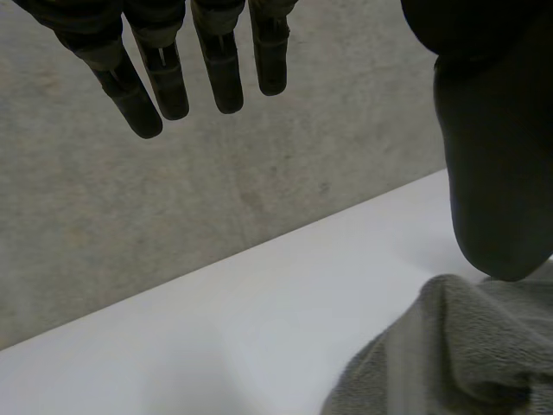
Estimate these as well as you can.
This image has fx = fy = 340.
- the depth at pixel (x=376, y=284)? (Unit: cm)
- about 55.0 centimeters
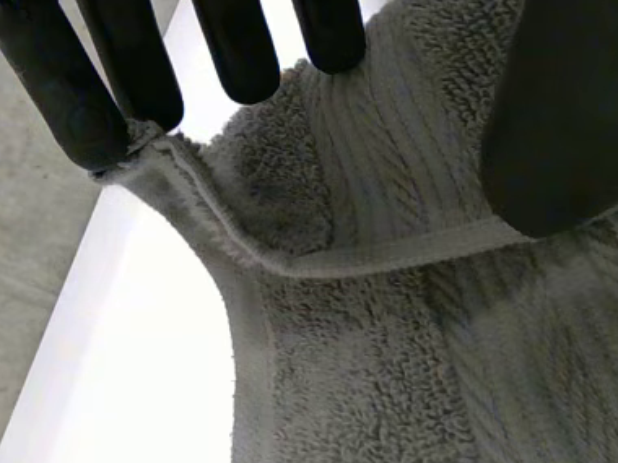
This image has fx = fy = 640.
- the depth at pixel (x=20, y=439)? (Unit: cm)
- about 50.0 centimeters
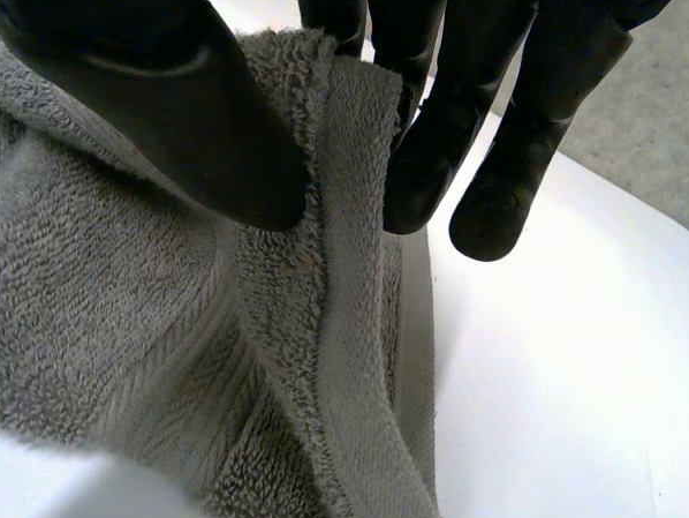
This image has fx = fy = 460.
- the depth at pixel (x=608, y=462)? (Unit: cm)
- about 20.1 centimeters
